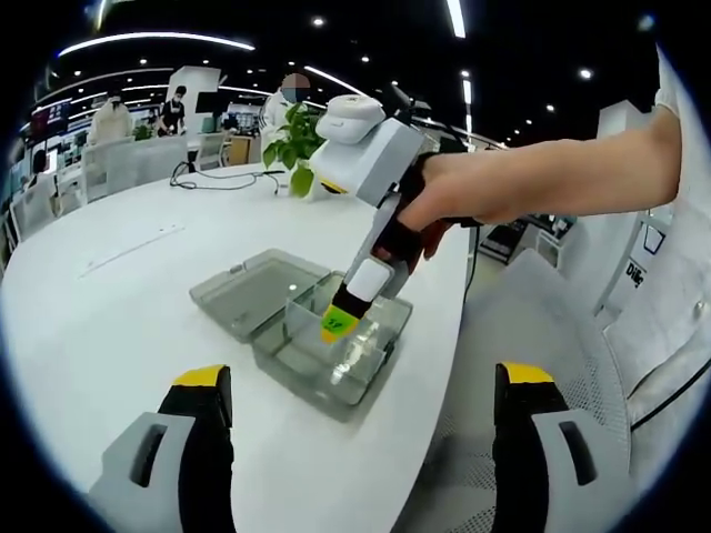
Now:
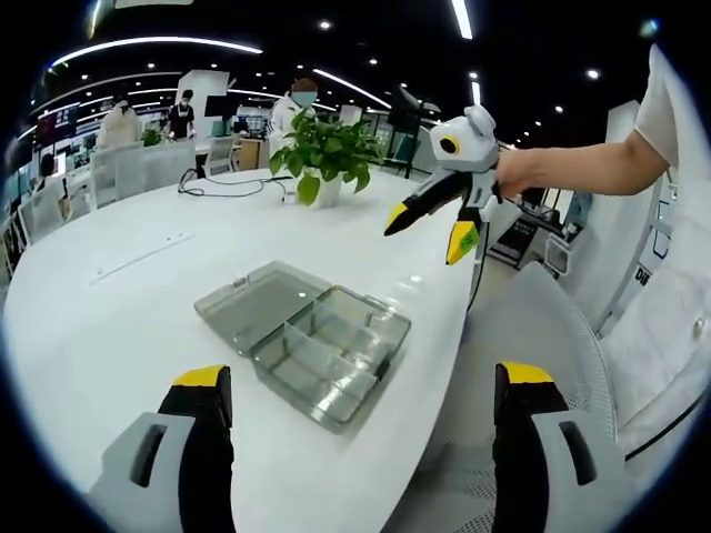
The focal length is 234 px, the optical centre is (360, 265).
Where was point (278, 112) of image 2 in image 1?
[270, 108]
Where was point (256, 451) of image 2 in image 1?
[258, 442]
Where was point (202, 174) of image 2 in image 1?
[193, 170]
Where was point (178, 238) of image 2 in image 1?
[171, 228]
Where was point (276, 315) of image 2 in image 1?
[274, 301]
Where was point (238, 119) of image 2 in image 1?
[228, 116]
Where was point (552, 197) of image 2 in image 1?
hidden
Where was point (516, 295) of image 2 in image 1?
[513, 281]
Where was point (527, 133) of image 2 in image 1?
[517, 132]
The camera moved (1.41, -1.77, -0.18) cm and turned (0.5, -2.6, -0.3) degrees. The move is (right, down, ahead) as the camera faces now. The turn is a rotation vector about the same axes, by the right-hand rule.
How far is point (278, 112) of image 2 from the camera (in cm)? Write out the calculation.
Match in image 1: (270, 108)
Lens distortion: too large to triangulate
Depth by eye ≈ 117.3 cm
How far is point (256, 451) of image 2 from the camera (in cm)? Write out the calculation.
Match in image 1: (258, 442)
Lens distortion: too large to triangulate
Depth by eye ≈ 14.4 cm
